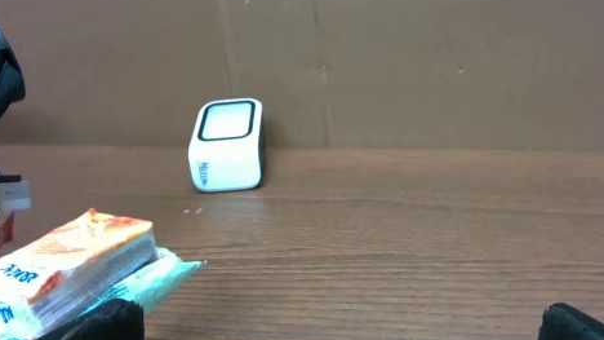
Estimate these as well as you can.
> How far back from the lens is the spot at [27, 89] in centimeters?
79 cm
> How far is the spot at [360, 179] from me, looking through this camera in centimeters?
55 cm
> Compute the depth of the spot at [466, 228] in camera coordinates. Report lengths in centimeters.
43 cm
> Estimate the distance that separates the spot at [577, 79] and the spot at [69, 32]. Report lengths in centimeters.
77 cm
> quick q: the spot at [35, 248] farther from cam than the spot at [69, 32]? (yes/no)
no
> What's the spatial distance between the spot at [35, 248] and the spot at [7, 191] in centimeters?
15 cm
> I want the depth gap: how far behind the spot at [7, 191] is the spot at [577, 79] in centimeters?
16 cm
> For the log: distance between the spot at [27, 89] and the spot at [466, 228] in centimeters?
78 cm
